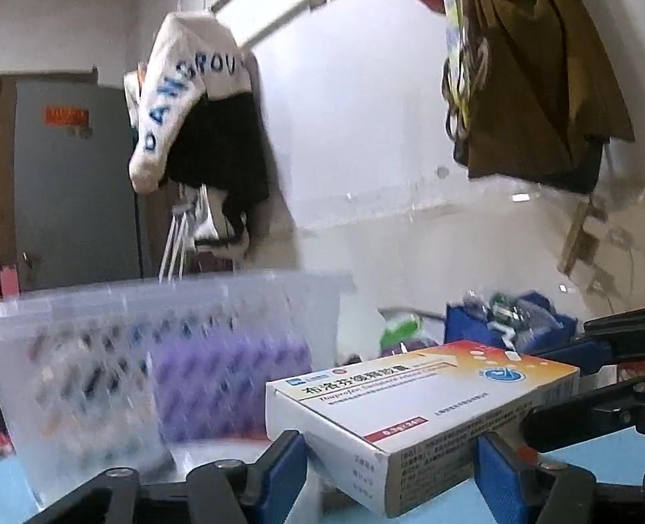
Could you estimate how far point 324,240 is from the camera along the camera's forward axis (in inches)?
56.23

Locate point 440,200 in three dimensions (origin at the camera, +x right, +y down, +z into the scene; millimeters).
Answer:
(265, -142, 1103)

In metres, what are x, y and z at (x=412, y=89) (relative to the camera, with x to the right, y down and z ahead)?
(0.208, -0.427, 1.149)

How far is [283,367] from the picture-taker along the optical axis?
341 millimetres

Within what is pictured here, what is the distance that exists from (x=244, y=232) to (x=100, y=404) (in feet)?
4.61

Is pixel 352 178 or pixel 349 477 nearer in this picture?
pixel 349 477

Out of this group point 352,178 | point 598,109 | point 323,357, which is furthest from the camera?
point 352,178

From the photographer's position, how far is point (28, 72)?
252.8cm

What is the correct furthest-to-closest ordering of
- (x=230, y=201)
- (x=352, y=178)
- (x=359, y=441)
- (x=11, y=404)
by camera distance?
(x=230, y=201) → (x=352, y=178) → (x=11, y=404) → (x=359, y=441)

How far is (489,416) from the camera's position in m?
0.14

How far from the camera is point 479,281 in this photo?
1027mm

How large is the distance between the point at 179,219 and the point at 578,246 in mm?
1665

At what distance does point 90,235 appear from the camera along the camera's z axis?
2.61 meters

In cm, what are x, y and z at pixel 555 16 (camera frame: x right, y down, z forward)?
(36.6, -42.5, 68.8)

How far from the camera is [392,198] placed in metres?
1.22

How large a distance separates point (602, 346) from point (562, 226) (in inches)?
28.69

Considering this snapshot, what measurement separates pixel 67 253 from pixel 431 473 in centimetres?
280.1

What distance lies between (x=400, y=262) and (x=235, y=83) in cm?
91.0

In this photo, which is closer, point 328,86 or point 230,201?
point 328,86

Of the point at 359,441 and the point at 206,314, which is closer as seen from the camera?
the point at 359,441

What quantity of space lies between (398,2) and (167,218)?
1.86m

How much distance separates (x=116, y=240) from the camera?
8.922 feet

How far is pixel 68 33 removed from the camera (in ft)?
8.79
